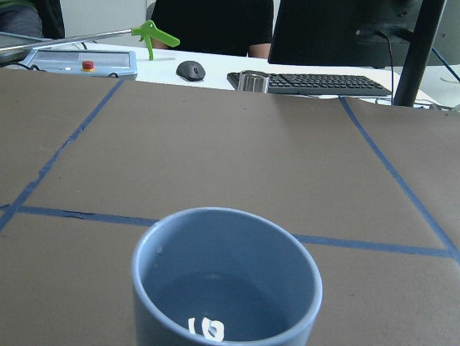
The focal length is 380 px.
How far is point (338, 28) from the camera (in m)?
0.747
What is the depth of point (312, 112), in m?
0.635
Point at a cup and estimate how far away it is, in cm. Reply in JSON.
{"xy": [222, 277], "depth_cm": 20.6}
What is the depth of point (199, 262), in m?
0.200
